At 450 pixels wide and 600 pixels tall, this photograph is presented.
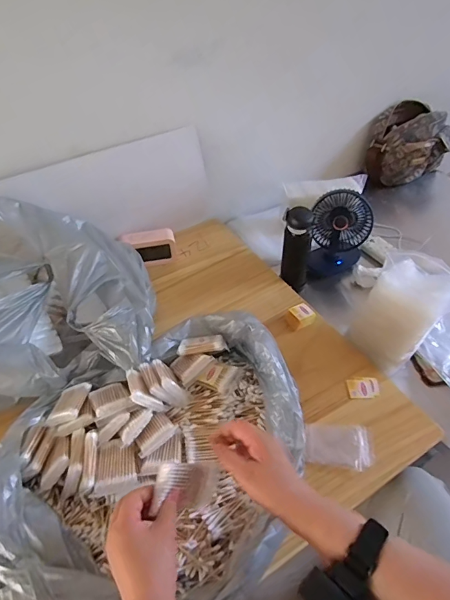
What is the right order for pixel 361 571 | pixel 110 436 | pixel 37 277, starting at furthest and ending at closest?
pixel 37 277 > pixel 110 436 > pixel 361 571

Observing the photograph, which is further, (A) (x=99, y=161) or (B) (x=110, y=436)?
(A) (x=99, y=161)

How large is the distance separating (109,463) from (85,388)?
149mm

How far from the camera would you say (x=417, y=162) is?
1.342 metres

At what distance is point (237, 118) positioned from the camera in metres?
1.021

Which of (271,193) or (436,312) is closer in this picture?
(436,312)

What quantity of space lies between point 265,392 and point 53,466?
13.05 inches

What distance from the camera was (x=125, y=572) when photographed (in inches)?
15.65

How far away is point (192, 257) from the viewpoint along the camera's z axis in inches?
40.13

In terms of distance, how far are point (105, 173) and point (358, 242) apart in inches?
27.59

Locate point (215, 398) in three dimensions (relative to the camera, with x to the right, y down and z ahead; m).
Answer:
(-0.015, 0.159, 0.657)

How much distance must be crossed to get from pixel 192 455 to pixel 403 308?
44.9 cm

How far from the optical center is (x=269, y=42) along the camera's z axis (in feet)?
3.079

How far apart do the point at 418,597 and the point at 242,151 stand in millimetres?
964

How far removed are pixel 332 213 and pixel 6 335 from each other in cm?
77.2

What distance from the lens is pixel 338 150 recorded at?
4.525ft

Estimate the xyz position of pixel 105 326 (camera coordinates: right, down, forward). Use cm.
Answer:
(-20.2, 4.6, 69.0)

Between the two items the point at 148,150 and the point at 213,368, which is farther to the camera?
the point at 148,150

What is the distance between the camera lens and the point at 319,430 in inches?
27.86

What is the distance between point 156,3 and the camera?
0.852 m

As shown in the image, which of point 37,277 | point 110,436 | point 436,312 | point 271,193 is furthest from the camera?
point 271,193

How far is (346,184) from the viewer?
1.143 metres

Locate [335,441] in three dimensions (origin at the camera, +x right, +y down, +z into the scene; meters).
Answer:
(0.189, 0.242, 0.695)
